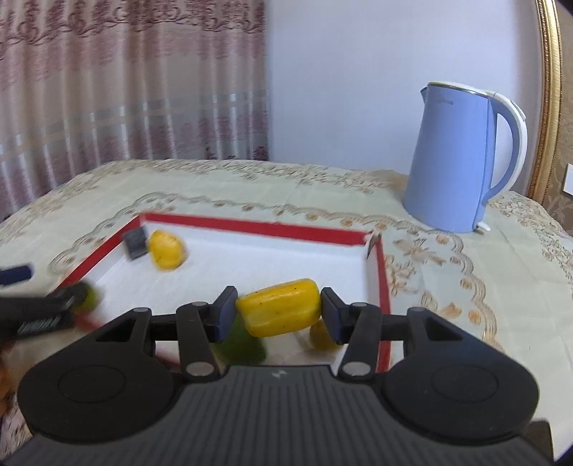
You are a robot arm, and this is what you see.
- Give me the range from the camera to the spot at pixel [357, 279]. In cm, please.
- Approximately 27.3 cm.
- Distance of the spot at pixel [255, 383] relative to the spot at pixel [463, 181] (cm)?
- roughly 40.9 cm
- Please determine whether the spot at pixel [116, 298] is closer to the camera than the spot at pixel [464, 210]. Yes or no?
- yes
